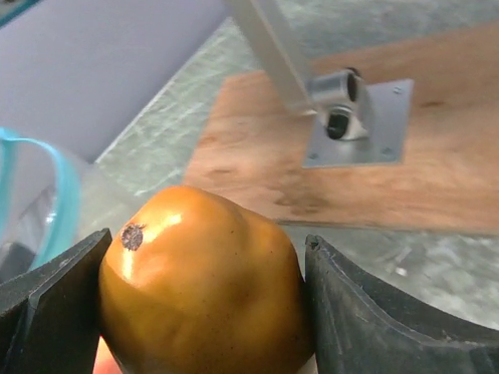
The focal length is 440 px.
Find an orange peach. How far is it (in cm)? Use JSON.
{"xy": [204, 341], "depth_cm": 10.5}
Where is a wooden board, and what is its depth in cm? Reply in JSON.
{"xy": [495, 150], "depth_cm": 35.0}
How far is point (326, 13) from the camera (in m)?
0.594
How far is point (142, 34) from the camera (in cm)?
74.2
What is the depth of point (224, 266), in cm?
10.9
